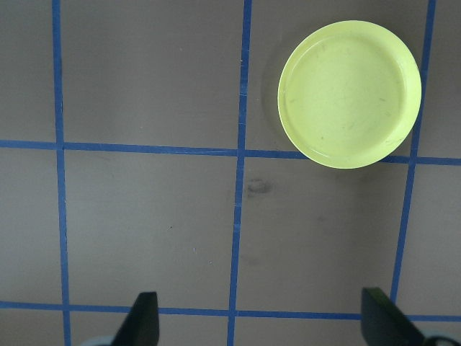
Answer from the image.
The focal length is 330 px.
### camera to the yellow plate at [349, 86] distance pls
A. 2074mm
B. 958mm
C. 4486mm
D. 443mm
D.

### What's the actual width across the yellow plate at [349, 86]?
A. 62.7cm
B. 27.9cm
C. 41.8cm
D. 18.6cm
D.

